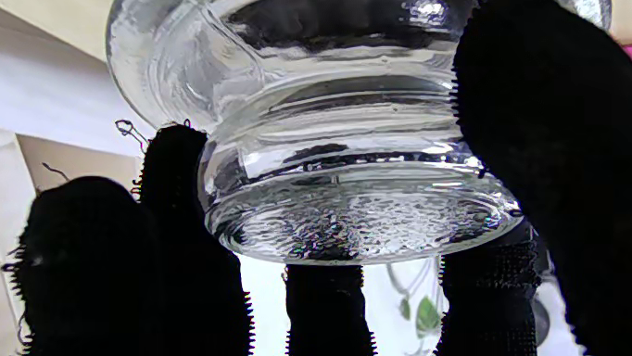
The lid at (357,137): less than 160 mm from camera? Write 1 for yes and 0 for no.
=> 1
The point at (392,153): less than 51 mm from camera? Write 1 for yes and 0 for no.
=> 0
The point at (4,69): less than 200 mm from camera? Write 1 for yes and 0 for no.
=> 0
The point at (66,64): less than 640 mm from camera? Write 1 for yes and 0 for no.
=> 1
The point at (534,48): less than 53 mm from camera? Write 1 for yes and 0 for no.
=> 0
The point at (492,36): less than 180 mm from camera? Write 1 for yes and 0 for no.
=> 1
